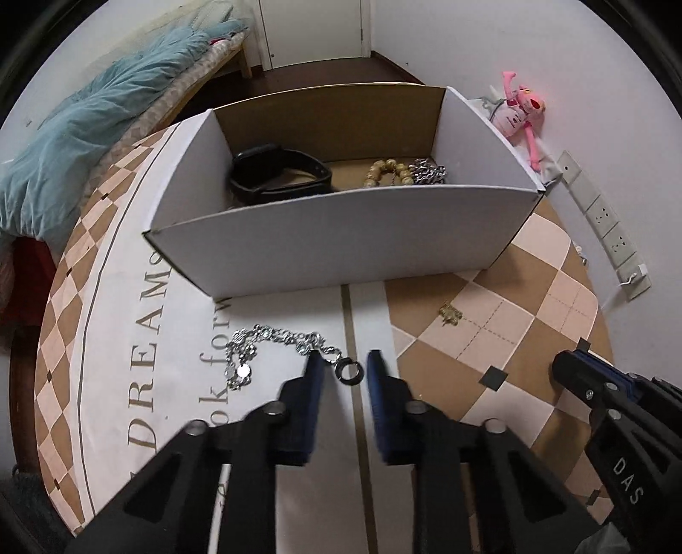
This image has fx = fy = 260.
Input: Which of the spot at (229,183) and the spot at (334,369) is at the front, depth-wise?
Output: Looks like the spot at (334,369).
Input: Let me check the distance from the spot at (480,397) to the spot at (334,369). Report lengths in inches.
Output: Looks like 3.2 inches.
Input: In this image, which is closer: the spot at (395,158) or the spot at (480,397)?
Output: The spot at (480,397) is closer.
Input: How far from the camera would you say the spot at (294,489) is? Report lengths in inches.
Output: I'd estimate 4.0 inches.
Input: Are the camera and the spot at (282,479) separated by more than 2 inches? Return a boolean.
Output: True
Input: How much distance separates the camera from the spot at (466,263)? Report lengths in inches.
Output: Around 5.6 inches.
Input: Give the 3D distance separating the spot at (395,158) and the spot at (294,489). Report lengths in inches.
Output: Roughly 9.5 inches.
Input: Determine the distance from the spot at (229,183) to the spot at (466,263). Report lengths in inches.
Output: About 6.6 inches apart.
